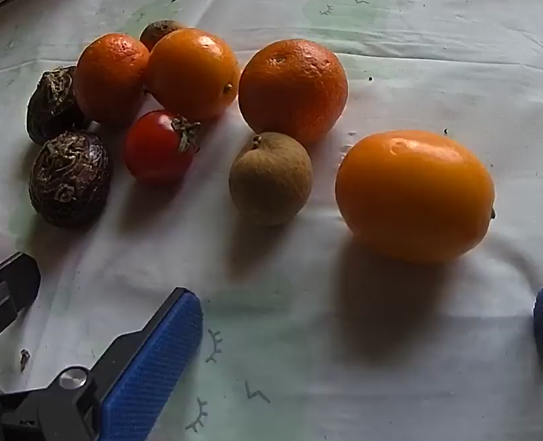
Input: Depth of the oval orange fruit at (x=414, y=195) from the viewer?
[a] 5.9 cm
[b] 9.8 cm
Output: [b] 9.8 cm
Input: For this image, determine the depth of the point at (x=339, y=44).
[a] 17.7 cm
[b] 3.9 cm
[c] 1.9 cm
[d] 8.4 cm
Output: [a] 17.7 cm
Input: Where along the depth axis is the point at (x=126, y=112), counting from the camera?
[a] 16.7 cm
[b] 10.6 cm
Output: [a] 16.7 cm
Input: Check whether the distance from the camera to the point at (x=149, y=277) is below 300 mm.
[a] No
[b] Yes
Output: [b] Yes
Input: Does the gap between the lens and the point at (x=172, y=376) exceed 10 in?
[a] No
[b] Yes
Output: [a] No
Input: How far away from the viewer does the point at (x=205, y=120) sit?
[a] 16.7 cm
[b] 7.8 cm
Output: [a] 16.7 cm
